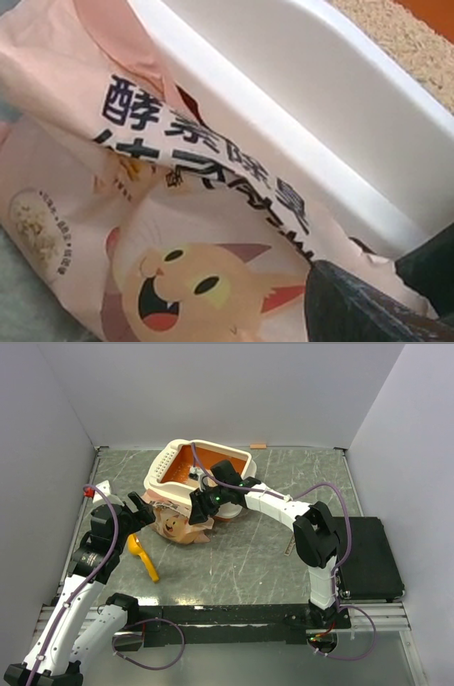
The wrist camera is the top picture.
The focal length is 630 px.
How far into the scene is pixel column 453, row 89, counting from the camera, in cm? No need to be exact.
Around 54 centimeters.
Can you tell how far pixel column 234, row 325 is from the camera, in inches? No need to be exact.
The depth is 13 inches.
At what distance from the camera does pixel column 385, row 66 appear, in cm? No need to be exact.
About 30 centimeters.
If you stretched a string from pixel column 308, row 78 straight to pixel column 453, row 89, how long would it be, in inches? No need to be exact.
Roughly 10 inches.
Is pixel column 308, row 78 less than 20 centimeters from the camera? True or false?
False.
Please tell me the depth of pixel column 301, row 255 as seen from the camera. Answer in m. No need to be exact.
It's roughly 0.30 meters from the lens.
